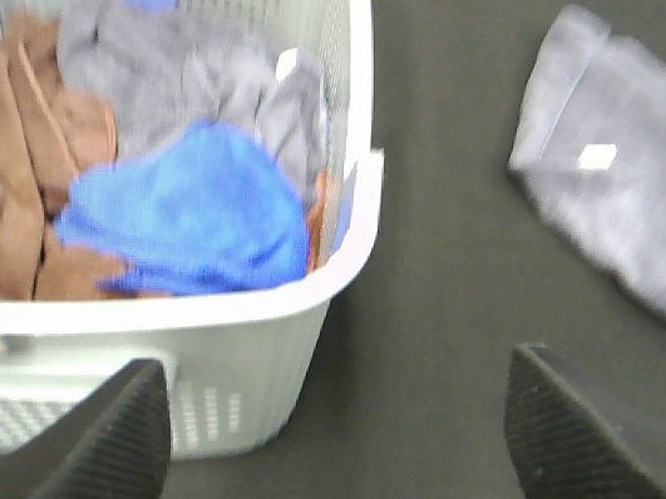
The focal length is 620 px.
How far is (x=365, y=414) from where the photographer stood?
38.6 cm

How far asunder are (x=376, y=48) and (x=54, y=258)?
0.36m

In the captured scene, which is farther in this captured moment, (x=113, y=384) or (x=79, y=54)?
(x=79, y=54)

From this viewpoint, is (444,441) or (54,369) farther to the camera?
(444,441)

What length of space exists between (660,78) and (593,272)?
251 mm

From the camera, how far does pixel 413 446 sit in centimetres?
37.9

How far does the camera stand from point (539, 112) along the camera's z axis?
1.813 feet

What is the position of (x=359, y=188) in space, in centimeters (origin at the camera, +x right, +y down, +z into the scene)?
(1.0, -2.3, 23.7)

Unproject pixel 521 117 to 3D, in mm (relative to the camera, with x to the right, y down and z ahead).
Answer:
(169, -119, 556)

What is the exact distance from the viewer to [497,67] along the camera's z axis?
0.59 meters

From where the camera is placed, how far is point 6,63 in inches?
15.79

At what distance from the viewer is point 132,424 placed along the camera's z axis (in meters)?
0.10

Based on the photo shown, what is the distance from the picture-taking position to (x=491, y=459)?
1.254ft

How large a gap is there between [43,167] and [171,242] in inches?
3.89

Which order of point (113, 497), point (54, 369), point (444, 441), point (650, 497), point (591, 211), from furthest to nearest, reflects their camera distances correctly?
point (591, 211)
point (444, 441)
point (54, 369)
point (113, 497)
point (650, 497)

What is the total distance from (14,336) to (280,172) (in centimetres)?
24.0

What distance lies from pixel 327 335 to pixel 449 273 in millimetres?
106

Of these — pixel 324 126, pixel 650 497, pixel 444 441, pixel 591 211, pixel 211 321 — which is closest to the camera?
pixel 650 497

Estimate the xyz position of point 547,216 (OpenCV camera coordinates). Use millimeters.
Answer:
(171, -27, 496)

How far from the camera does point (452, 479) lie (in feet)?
1.22

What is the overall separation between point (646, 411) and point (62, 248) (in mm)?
385

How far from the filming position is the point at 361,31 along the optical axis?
0.34 metres
